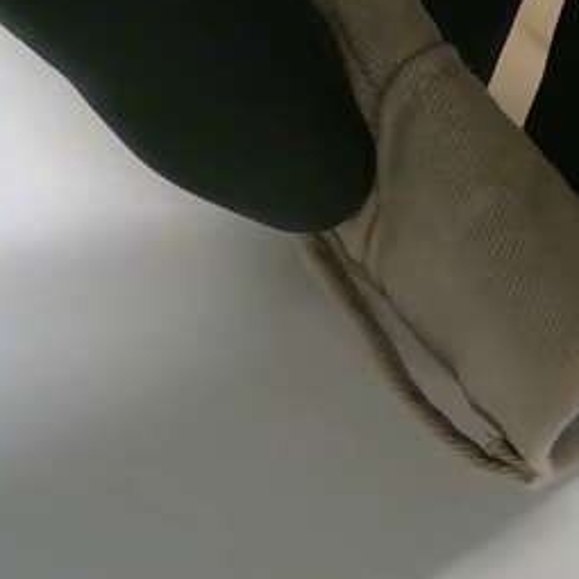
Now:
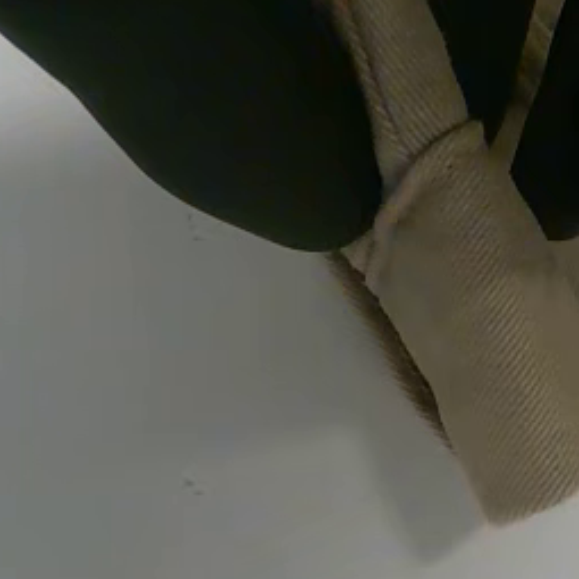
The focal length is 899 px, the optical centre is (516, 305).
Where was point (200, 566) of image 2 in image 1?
out of view
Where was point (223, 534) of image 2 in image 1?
out of view
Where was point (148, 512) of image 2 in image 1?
out of view
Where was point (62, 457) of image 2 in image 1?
out of view
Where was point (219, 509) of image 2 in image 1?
out of view
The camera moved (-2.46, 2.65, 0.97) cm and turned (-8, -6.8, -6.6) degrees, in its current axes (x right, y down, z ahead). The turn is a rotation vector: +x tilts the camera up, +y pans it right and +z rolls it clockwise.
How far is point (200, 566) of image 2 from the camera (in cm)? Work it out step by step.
Same point in image 1: out of view, so can't triangulate
Depth: about 11.3 cm
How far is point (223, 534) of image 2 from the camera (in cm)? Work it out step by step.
Same point in image 1: out of view, so can't triangulate
Depth: about 11.5 cm
